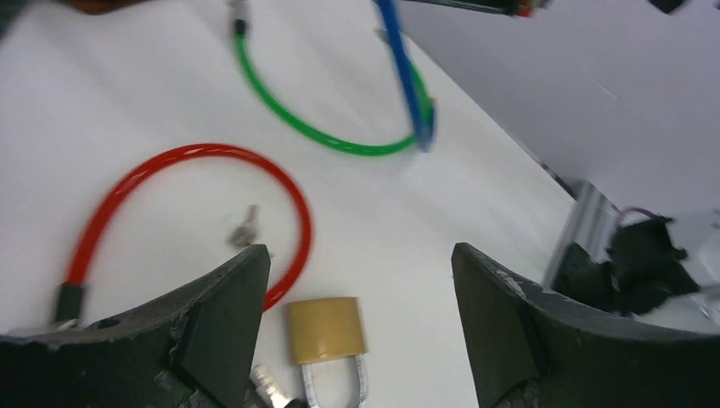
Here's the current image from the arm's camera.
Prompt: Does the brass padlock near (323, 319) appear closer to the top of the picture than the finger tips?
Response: No.

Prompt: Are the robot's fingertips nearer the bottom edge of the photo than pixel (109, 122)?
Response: Yes.

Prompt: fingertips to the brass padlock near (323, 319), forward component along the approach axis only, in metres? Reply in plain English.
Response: Counting only the direction the gripper points, the brass padlock near (323, 319) is ahead of the jaw tips by 0.042 m.

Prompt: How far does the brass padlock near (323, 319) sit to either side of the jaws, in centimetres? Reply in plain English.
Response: With respect to the gripper tips, the lateral displacement of the brass padlock near (323, 319) is 3.3 cm to the left.

